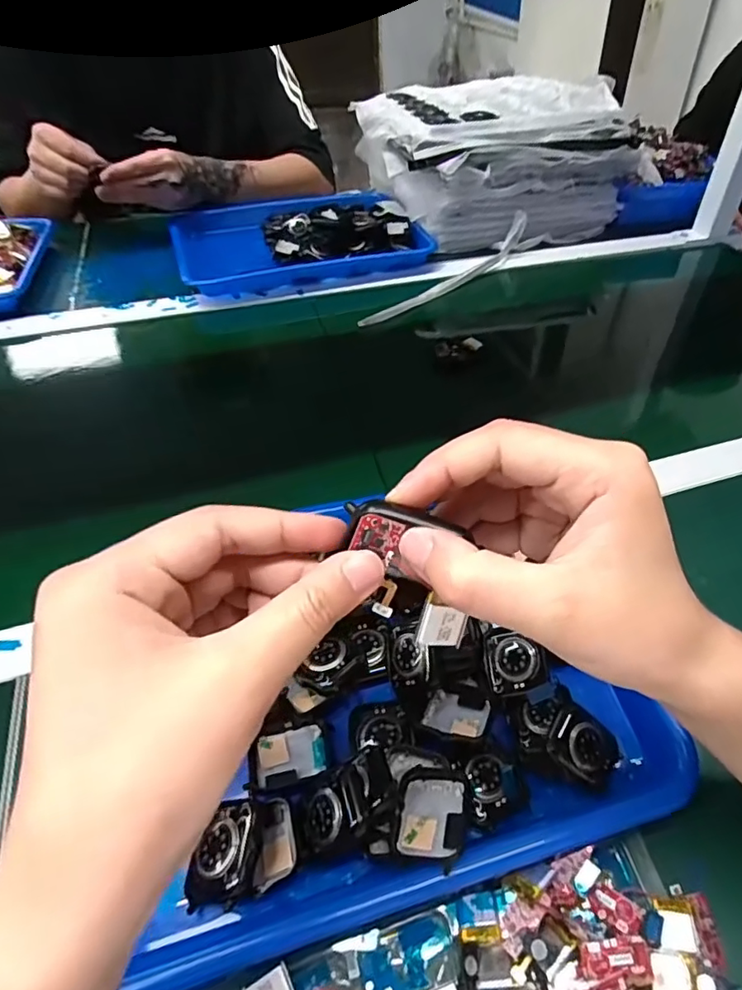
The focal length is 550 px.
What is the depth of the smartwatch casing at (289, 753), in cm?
30.0
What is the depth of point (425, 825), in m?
0.267
